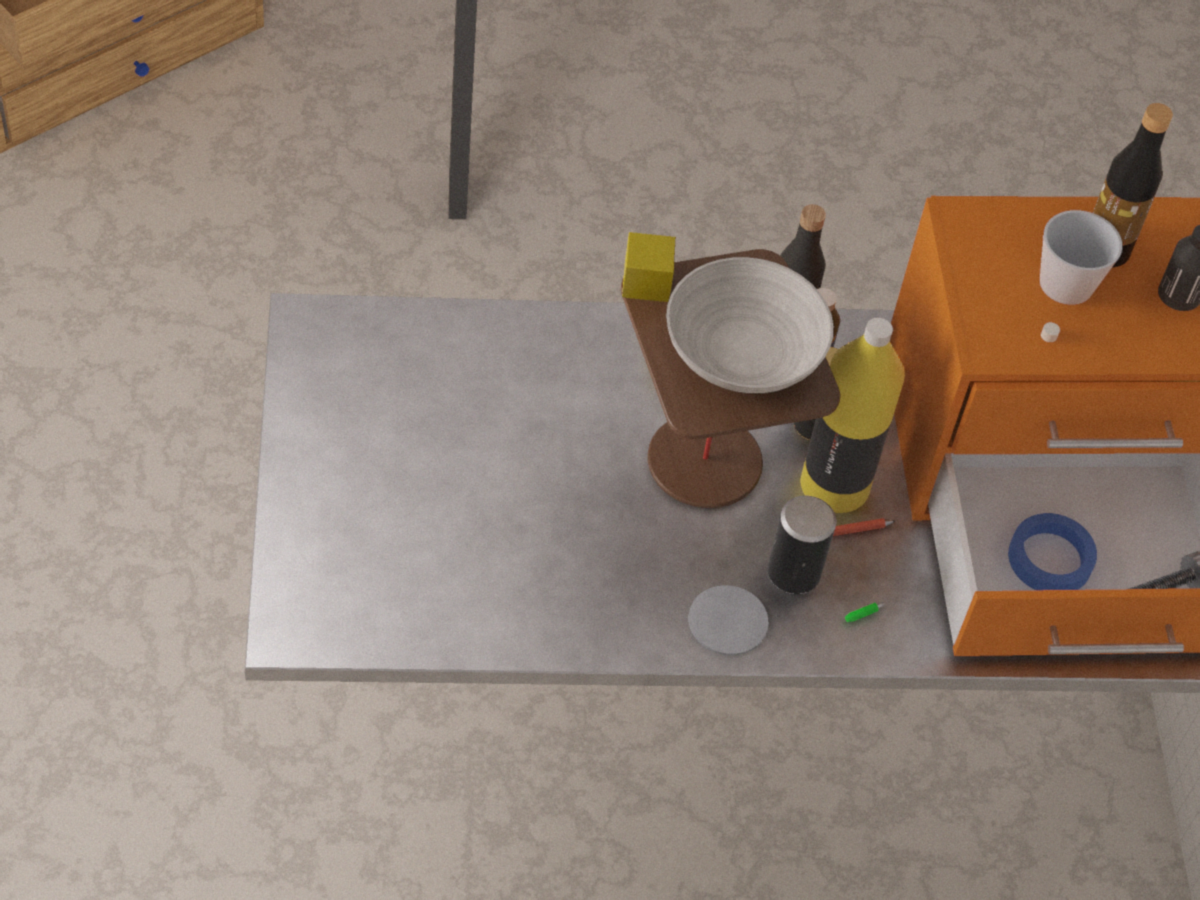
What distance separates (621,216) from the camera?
4300mm

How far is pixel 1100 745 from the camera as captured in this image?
3707 mm

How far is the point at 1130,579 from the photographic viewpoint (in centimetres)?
280.6

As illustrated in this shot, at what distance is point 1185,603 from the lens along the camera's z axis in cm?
265.7

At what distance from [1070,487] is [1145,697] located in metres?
1.005

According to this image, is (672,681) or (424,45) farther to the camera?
(424,45)

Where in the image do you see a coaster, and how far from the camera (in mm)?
[728,620], 2737 mm

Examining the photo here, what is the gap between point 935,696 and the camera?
3737 mm

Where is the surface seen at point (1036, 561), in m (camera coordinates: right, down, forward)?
(0.536, 0.137, 2.810)

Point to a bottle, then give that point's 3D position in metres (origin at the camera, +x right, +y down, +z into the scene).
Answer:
(1134, 179), at (0.610, -0.309, 2.611)

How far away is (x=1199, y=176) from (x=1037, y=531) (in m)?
1.883

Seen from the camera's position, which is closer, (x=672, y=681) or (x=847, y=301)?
(x=672, y=681)

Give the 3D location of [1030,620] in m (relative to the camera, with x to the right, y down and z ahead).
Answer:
(0.501, 0.199, 2.666)

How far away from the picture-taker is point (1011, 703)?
12.272 ft

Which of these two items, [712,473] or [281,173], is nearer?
[712,473]

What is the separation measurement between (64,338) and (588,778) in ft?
4.077

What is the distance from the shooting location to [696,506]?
9.293ft

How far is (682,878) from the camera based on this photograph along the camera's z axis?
3.509 meters

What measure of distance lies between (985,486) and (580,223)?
1.574 m
